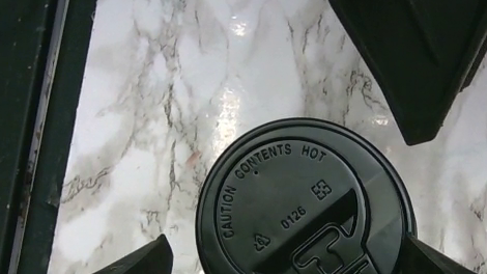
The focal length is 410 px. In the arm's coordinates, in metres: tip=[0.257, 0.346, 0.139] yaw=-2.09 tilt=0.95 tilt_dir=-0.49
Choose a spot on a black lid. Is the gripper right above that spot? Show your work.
Black lid: pixel (306, 216)
Going straight down, the gripper lands at: (284, 251)
Offset right in the image ≈ 0.008 m
Offset up in the image ≈ 0.013 m
Image right, in the arm's axes = (cos(yaw), sin(yaw)) = (cos(-2.09), sin(-2.09)) = (-0.496, -0.868)
Image up, in the arm's axes = (-sin(yaw), cos(yaw)) = (0.868, -0.496)
Move = offset right × image right + offset up × image up = 0.008 × (-0.496, -0.868) + 0.013 × (0.868, -0.496) = (0.007, -0.013) m
New position = tip + move = (0.257, 0.346) + (0.007, -0.013) = (0.264, 0.333) m
Distance to move = √(0.007² + (-0.013)²) = 0.015 m
Lined up (within 0.02 m)? 0.015 < 0.02, so yes
